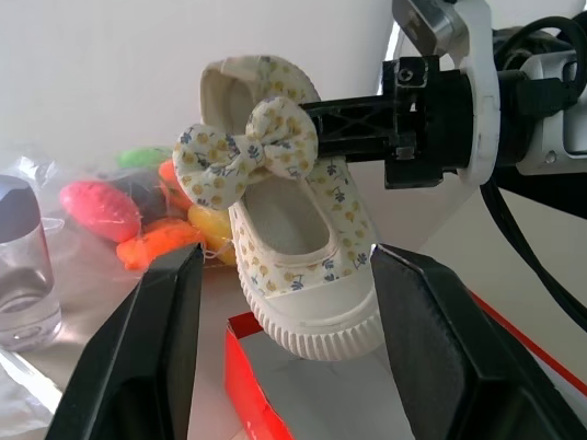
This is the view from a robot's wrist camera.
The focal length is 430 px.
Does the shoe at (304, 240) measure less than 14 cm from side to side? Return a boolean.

True

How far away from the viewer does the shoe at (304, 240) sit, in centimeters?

The camera is separated from the shoe at (304, 240) by 21.8 cm.

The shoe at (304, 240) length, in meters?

The physical length of the shoe at (304, 240) comes to roughly 0.152 m.

